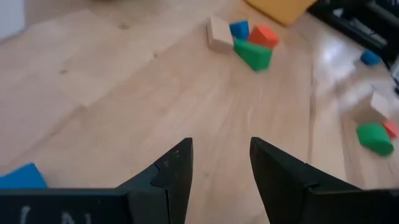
How much up or down, in tool terms, separates the jaws' aim from the blue block at x=23, y=177?
Down: 1.1 centimetres.
What is the depth value of the blue block at x=23, y=177?
10.3 centimetres.
From the wrist camera, does the blue block at x=23, y=177 show up left or right of the gripper?
Left.
